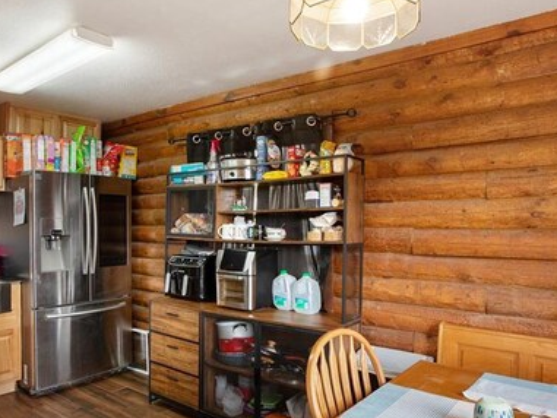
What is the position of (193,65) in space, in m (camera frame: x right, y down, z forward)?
(-0.58, -0.97, 3.06)

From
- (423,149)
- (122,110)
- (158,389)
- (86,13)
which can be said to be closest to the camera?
(86,13)

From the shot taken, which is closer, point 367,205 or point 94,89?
point 367,205

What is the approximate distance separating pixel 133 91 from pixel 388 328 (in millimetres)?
2622

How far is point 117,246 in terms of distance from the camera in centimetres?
414

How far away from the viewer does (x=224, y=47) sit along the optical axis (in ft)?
9.09

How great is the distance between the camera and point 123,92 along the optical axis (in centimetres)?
363

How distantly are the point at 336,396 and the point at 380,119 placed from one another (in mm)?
1779

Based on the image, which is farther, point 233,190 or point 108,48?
point 233,190

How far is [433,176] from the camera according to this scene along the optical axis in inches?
106

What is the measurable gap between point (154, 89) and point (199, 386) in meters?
2.30

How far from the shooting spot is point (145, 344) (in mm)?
4148

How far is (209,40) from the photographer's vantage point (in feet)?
8.70

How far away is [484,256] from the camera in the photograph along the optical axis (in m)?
2.51

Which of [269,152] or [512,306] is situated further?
[269,152]

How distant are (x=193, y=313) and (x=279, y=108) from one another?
5.36 ft

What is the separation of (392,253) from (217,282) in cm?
125

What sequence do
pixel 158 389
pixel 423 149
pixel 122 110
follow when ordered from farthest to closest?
1. pixel 122 110
2. pixel 158 389
3. pixel 423 149

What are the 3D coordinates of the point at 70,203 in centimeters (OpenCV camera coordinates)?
(-177, -4, 372)

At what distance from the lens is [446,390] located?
5.88 ft

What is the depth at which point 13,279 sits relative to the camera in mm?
3627

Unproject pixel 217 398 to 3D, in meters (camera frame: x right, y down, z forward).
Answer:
(-0.44, 1.34, 3.10)

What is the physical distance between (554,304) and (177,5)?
2.38 m
